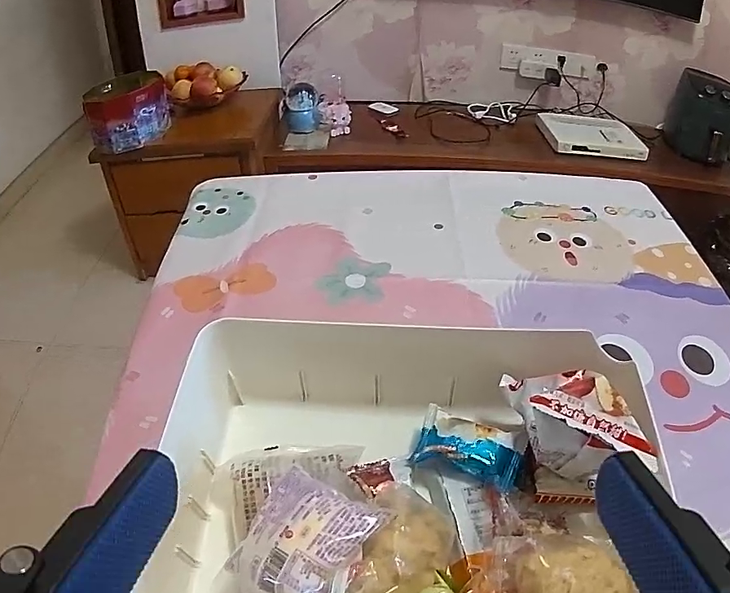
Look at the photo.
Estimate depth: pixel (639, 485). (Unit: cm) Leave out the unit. 8.7
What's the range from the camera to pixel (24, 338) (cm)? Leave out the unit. 135.4
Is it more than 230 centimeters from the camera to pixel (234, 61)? no
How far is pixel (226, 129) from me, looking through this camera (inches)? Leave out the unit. 48.9
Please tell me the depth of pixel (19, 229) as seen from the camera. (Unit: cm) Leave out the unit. 183.2
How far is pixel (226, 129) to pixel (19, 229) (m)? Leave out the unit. 1.317
